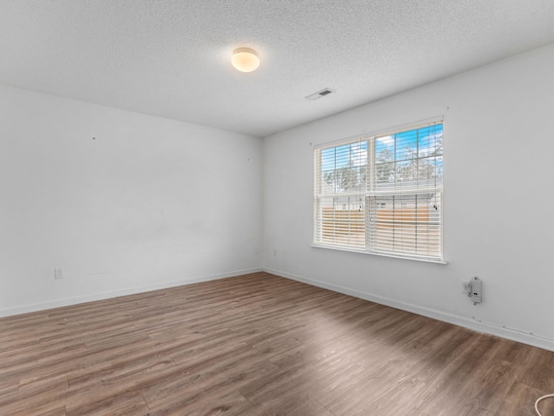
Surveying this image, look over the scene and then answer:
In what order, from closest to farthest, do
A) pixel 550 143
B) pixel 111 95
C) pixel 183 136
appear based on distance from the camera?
pixel 550 143, pixel 111 95, pixel 183 136

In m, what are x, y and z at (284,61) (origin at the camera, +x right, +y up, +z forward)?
(0.08, 1.45, 2.80)

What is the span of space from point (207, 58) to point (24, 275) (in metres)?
3.36

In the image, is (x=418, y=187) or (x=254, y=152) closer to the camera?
(x=418, y=187)

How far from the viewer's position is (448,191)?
10.2 ft

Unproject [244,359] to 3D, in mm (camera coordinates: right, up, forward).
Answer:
(-264, -1246, 2327)

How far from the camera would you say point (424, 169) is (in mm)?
3340

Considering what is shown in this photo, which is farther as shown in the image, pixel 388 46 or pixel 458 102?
pixel 458 102

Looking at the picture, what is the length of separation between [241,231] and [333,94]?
3022mm

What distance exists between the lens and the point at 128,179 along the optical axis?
4.19 meters

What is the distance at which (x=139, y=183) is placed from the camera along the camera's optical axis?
4.30 meters

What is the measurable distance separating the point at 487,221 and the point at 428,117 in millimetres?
1311

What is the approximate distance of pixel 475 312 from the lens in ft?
9.43

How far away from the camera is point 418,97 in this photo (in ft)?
11.0

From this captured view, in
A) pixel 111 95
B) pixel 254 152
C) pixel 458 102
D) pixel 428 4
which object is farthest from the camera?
pixel 254 152

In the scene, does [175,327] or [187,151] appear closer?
[175,327]

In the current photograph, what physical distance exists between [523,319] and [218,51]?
376 cm

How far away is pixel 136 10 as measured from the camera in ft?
6.85

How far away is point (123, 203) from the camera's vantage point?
4153 millimetres

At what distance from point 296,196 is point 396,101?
7.17ft

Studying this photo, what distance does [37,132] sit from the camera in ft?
11.6

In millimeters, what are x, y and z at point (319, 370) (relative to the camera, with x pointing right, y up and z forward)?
(327, -1239, 2144)

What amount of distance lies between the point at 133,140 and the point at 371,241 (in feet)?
12.4
